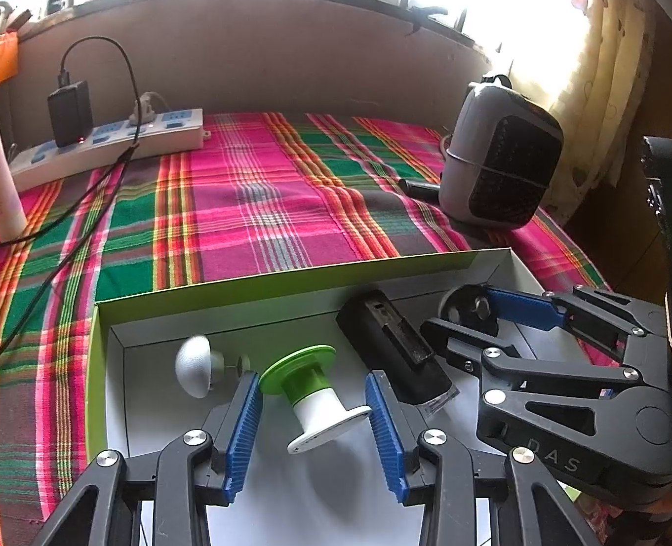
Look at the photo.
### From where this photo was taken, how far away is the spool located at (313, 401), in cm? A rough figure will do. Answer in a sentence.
The spool located at (313, 401) appears at a camera distance of 10 centimetres.

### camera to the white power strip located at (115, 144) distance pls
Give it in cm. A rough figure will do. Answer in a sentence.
In this image, the depth of the white power strip located at (115, 144) is roughly 22 centimetres.

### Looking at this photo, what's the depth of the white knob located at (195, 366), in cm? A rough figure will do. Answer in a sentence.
Looking through the camera, the white knob located at (195, 366) is about 10 centimetres away.

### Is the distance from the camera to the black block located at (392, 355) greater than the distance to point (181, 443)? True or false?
true

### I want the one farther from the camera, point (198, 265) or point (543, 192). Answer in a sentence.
Of point (198, 265) and point (543, 192), the more remote from the camera is point (543, 192).

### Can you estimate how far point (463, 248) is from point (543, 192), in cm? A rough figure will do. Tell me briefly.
The estimated distance from point (463, 248) to point (543, 192) is 11 centimetres.

